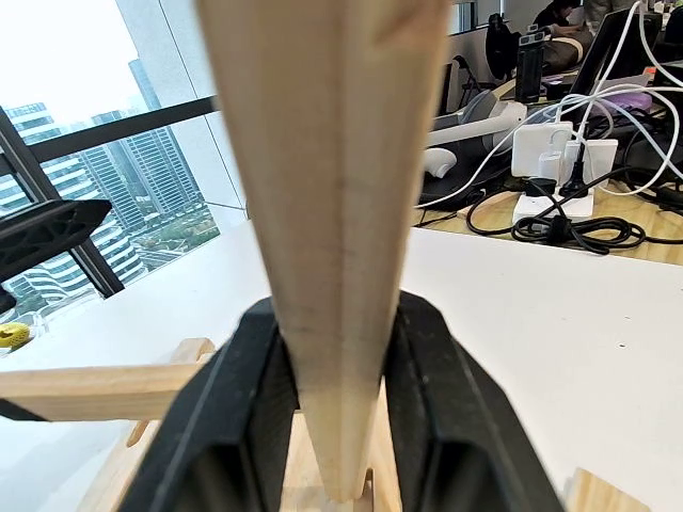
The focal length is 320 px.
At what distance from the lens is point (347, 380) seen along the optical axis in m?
0.076

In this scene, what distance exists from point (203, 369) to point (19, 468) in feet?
1.252

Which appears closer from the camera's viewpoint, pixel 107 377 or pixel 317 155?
pixel 317 155

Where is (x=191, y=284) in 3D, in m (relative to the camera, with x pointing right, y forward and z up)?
(-0.234, 0.506, -0.014)

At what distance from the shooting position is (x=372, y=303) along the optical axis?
2.39 inches

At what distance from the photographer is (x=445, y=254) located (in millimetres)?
432

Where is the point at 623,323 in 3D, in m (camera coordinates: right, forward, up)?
(0.249, 0.285, -0.043)

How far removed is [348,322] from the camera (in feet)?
0.207

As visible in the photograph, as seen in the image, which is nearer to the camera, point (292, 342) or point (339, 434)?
point (292, 342)

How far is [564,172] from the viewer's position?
1.510 feet

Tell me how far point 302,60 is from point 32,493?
1.311 ft

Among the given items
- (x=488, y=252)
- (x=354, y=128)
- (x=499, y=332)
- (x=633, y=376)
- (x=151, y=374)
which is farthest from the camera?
(x=488, y=252)

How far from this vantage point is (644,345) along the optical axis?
265 millimetres

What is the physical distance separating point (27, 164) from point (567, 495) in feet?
5.233

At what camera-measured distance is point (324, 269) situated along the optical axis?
57 mm

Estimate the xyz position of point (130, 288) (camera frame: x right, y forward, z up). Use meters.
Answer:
(-0.349, 0.538, -0.022)

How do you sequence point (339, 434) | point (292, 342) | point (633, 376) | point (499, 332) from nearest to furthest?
1. point (292, 342)
2. point (339, 434)
3. point (633, 376)
4. point (499, 332)

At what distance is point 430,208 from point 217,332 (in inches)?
15.75

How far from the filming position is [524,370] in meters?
0.269

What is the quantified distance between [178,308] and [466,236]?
419 mm

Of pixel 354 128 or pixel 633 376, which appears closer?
pixel 354 128

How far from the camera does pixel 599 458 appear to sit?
206 mm
